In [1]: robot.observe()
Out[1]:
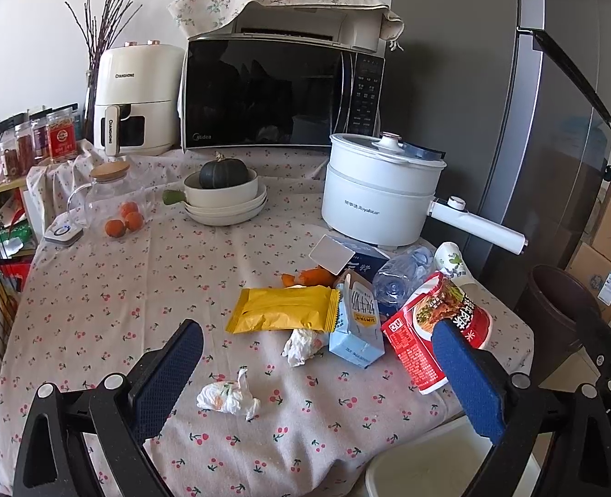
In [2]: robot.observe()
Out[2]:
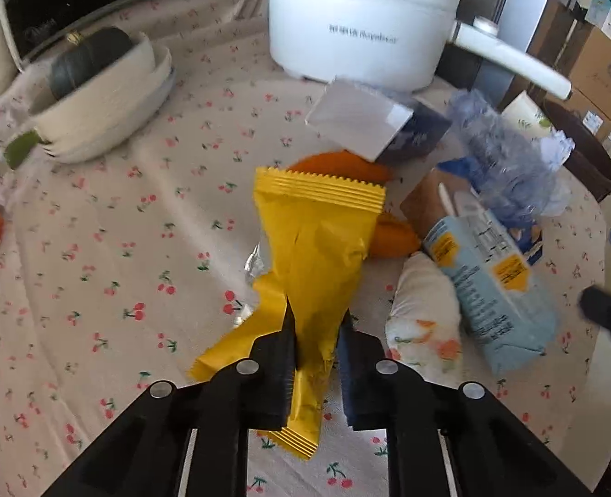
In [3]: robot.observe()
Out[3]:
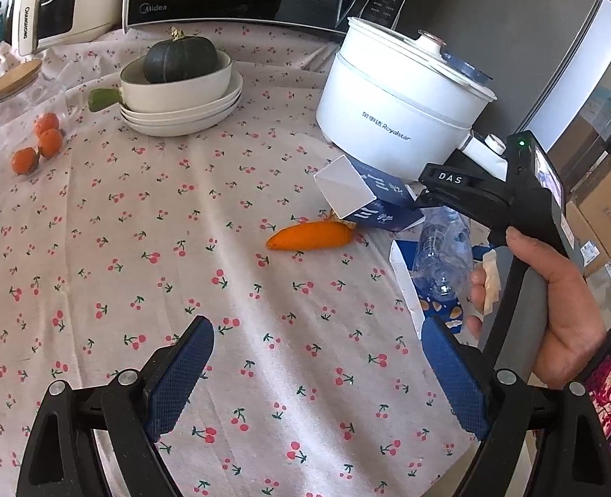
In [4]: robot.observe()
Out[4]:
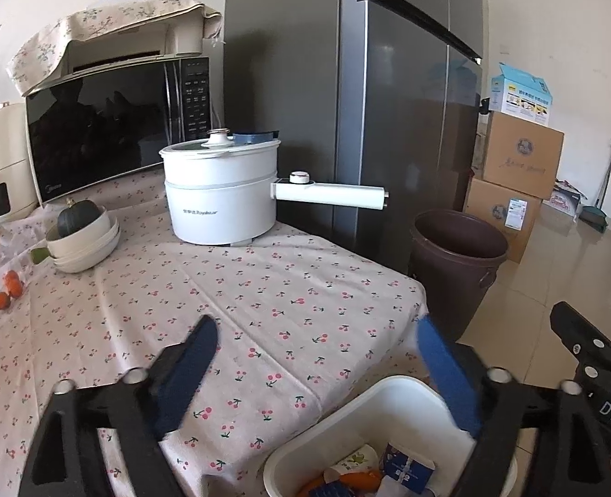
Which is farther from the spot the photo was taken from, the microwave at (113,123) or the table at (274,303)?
the microwave
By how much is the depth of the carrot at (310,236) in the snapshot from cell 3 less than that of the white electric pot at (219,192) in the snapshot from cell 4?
19.4 cm
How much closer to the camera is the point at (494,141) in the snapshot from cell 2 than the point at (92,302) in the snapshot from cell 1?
16.2 cm
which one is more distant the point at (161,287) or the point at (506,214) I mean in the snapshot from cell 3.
the point at (161,287)
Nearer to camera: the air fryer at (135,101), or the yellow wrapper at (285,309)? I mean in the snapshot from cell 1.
the yellow wrapper
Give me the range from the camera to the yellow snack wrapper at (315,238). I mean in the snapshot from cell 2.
10.4 cm
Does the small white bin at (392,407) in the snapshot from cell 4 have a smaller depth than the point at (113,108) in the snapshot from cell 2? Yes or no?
no
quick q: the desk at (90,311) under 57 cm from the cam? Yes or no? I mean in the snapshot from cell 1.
yes
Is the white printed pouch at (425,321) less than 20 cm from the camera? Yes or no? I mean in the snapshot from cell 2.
yes
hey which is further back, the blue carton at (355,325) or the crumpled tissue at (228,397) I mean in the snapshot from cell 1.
the blue carton
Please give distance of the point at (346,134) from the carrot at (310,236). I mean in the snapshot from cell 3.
17.4 cm
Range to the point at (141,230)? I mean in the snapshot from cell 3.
23.1 cm
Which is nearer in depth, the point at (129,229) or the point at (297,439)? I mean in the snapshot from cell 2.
the point at (297,439)
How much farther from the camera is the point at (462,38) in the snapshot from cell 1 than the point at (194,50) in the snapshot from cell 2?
15.6 cm
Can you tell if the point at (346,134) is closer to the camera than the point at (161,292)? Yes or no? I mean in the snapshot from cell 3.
no
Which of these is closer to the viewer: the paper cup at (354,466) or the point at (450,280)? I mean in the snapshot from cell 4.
the paper cup at (354,466)
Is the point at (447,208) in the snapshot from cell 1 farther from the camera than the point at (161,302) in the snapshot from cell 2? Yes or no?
yes
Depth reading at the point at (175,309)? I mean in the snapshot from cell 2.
15.4 cm
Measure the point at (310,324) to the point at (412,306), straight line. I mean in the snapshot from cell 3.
9.8 cm
